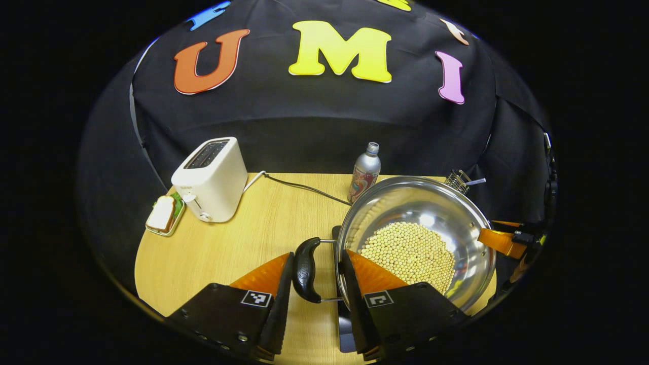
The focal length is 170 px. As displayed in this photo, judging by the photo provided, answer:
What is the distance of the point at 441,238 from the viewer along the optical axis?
0.719 ft

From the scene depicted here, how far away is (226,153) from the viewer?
0.342m

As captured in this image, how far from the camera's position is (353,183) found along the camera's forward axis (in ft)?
1.333

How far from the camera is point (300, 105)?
484mm

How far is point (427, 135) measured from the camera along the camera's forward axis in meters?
0.578

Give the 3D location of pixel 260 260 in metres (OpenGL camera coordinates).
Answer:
(-0.134, -0.182, -0.295)

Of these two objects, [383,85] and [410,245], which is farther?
[383,85]

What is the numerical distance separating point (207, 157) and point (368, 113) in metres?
0.536

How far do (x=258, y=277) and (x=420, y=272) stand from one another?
0.706 feet

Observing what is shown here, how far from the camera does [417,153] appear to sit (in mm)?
643

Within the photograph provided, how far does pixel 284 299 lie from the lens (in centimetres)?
7.5

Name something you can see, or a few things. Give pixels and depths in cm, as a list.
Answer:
- table (212,253): 28.1 cm
- pot (446,212): 22.2 cm

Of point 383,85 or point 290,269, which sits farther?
point 383,85

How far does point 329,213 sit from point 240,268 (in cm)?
26.8

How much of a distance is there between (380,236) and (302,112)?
0.490 meters

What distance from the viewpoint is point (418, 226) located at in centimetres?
24.0

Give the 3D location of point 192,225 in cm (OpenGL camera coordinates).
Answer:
(-35.8, -12.6, -32.5)
